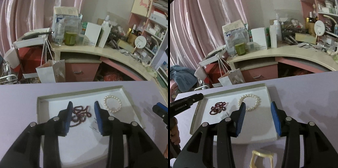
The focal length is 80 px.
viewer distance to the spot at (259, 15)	0.642m
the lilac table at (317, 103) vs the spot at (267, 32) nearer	the lilac table at (317, 103)
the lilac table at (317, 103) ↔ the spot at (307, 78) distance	0.127m
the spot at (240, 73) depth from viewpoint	0.634m
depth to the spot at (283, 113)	0.086m
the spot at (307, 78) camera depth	0.280m
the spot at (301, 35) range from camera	0.548m
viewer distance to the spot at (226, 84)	0.618m
